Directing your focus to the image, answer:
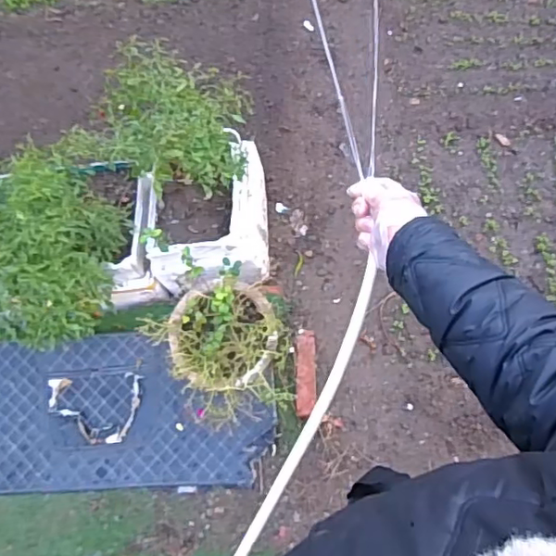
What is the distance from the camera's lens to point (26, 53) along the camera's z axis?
7.058 feet

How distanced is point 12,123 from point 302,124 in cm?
100.7

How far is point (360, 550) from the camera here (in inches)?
12.60

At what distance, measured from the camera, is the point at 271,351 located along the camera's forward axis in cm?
136.6

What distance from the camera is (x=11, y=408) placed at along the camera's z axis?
5.270 ft

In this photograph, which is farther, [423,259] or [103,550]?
[103,550]

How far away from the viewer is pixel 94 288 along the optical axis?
1452mm

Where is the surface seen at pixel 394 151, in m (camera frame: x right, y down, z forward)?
(0.366, -0.400, 1.706)

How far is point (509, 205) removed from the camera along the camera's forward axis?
1644 millimetres

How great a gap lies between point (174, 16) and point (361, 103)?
0.843 m

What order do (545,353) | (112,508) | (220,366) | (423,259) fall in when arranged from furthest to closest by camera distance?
1. (112,508)
2. (220,366)
3. (423,259)
4. (545,353)

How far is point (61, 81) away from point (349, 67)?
104.3 cm

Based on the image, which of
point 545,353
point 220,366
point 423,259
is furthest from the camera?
point 220,366

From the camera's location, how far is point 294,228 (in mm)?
1726

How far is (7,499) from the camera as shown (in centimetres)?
156.4

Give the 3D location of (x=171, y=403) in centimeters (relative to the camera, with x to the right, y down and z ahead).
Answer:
(-26.7, 31.6, 154.6)

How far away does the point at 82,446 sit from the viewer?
1.573 meters

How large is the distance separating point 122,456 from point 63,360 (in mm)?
298

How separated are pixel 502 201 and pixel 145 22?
4.900 ft

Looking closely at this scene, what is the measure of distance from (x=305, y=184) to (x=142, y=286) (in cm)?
60.9

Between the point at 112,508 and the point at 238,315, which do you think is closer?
the point at 238,315

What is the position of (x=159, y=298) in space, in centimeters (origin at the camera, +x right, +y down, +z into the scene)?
(-31.6, 4.7, 161.3)

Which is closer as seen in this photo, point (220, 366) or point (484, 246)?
point (220, 366)
